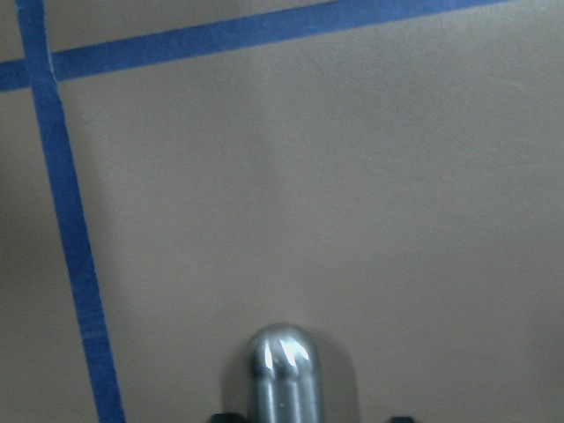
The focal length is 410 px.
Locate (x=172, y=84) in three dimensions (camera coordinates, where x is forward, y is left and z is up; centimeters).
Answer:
(13.8, 3.7, 4.4)

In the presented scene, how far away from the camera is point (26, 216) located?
5.61 inches

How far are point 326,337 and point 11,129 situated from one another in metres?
0.130

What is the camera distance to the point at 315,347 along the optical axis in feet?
0.469

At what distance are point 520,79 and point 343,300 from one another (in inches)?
3.74

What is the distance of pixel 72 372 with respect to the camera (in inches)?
5.75

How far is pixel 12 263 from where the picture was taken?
0.144m

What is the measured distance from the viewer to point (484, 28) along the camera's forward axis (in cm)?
13.5

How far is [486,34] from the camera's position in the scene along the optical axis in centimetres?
13.5

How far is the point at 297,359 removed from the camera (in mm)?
138

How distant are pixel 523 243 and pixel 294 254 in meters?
0.078

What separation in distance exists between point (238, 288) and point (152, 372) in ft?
0.142

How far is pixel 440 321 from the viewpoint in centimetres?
14.2

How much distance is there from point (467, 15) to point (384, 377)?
4.96 inches

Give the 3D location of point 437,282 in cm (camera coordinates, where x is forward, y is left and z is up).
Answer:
(14.1, -5.3, -2.4)

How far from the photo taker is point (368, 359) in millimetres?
143

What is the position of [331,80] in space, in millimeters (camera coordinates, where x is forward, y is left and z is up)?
(137, -16, 45)

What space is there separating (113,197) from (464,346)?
13.2 cm
